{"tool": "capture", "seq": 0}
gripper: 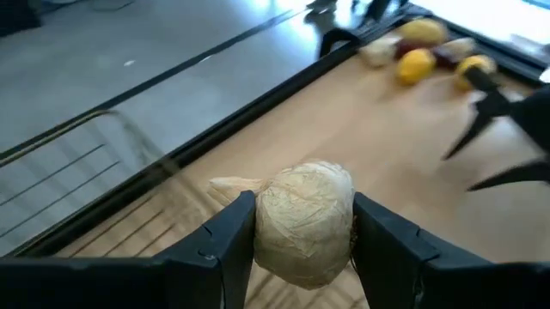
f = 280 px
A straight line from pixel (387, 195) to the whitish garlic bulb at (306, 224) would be 31.1 centimeters long.
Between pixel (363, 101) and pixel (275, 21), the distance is 204.7 centimeters.
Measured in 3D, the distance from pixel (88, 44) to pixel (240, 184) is 248.1 centimeters.
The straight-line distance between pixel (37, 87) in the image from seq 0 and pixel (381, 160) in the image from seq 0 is 219.9 centimeters.
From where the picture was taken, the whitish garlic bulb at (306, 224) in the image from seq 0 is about 8.7 centimeters away.
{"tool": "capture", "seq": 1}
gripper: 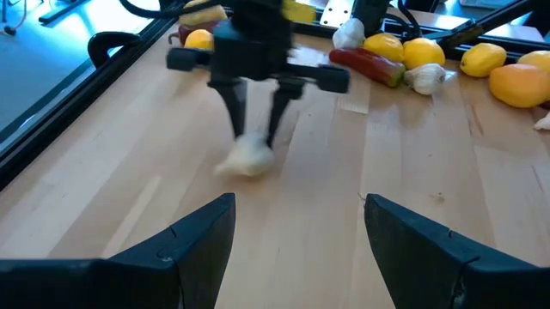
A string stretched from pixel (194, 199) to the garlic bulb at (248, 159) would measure 7.4 centimeters.
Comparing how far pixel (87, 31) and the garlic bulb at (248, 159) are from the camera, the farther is pixel (87, 31).
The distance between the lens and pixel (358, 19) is 47.9 centimeters.
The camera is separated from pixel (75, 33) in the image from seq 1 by 212.4 centimeters.
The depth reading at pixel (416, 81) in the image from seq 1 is 41.5 centimeters.
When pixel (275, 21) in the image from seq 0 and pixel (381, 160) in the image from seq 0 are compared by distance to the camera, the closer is pixel (381, 160) in the image from seq 0.
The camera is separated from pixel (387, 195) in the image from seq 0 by 36.6 centimeters.
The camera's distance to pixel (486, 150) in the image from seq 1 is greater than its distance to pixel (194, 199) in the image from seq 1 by 5.6 centimeters.
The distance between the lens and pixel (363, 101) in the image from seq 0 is 46.4 centimeters.
